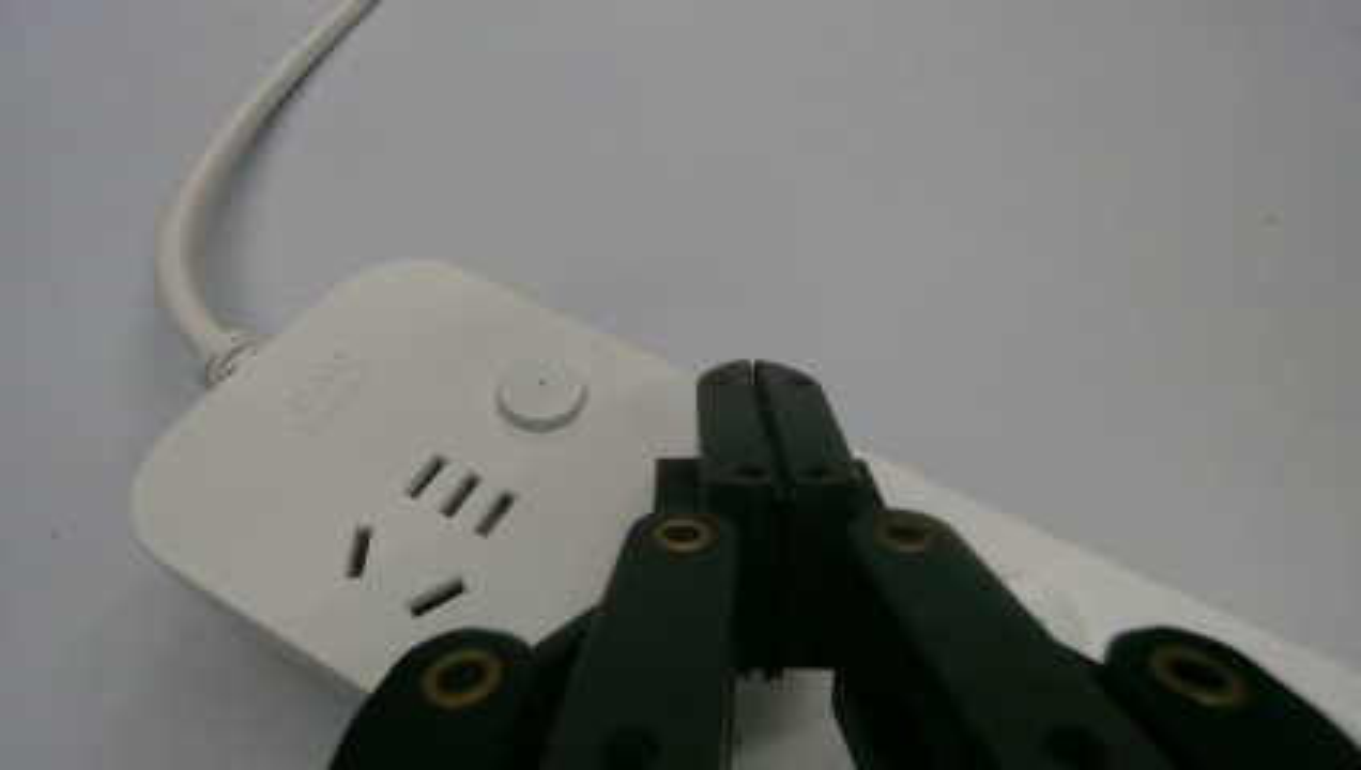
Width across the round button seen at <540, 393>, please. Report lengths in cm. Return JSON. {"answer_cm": 1.4}
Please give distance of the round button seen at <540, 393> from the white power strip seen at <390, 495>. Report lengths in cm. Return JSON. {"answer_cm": 2.8}
